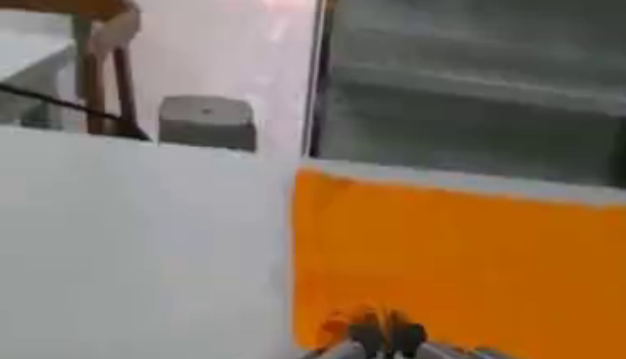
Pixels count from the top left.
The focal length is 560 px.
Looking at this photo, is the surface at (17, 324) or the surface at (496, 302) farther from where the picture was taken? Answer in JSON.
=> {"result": "surface at (496, 302)"}
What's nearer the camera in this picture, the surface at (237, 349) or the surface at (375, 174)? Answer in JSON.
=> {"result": "surface at (237, 349)"}
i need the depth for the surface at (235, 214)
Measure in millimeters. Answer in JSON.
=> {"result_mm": 391}
